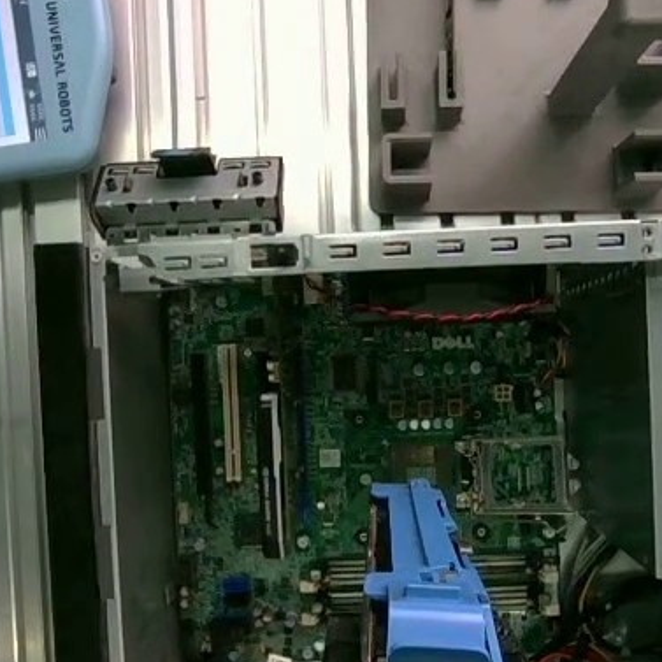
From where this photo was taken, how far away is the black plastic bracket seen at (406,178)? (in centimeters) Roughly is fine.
41
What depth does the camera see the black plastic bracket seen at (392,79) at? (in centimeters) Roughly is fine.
44
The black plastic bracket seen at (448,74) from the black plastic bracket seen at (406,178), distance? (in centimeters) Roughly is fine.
8
